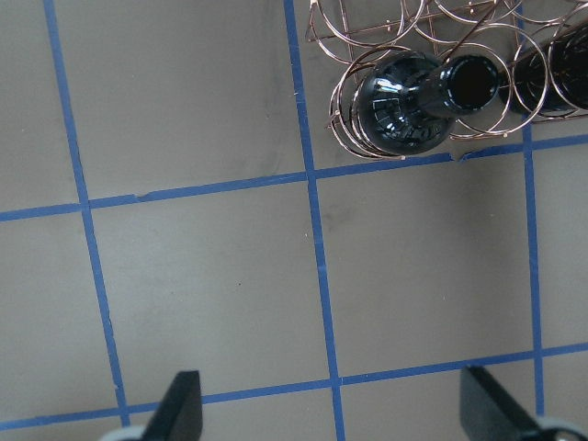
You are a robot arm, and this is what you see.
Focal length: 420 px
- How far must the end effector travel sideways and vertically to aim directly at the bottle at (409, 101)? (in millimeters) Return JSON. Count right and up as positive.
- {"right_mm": 59, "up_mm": 123}
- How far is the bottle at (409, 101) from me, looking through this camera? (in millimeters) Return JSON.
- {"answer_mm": 268}
